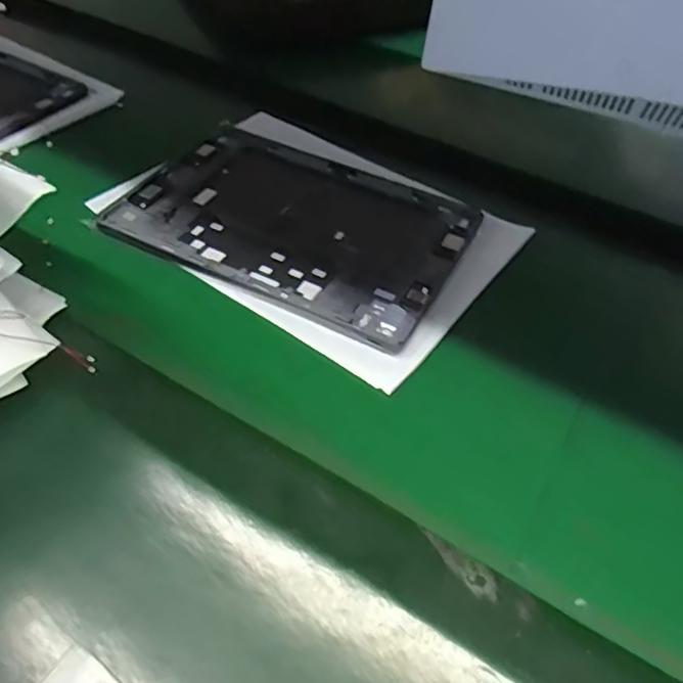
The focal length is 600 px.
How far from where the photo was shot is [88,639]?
28.2cm

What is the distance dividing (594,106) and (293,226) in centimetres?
22.6

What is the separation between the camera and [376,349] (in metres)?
0.389

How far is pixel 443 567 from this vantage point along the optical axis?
292mm

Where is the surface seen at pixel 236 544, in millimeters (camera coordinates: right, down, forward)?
(-52, 101, 300)

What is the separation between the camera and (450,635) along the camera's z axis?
0.274 metres

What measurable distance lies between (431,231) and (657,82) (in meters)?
0.227

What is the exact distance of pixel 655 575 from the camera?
36.5 centimetres

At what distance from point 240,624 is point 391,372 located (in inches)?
6.58

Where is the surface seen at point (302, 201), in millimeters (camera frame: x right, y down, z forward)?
(-32, -112, 486)

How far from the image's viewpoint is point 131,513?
1.054 feet

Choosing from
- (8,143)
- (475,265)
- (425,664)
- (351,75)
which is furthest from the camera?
(351,75)

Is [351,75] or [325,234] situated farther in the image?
[351,75]

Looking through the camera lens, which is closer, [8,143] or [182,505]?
[182,505]

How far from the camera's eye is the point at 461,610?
28.0 centimetres

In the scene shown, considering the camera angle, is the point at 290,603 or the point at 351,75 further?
the point at 351,75

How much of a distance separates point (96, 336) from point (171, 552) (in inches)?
6.02

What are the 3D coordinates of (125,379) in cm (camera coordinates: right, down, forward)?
(-13.6, 2.4, 37.9)

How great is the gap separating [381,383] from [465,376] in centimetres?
9.2

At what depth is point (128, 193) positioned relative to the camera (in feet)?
1.570

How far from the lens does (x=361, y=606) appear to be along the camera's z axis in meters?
0.280

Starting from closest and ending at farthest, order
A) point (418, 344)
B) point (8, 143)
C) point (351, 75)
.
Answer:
point (418, 344)
point (8, 143)
point (351, 75)

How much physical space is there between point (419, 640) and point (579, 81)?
433mm
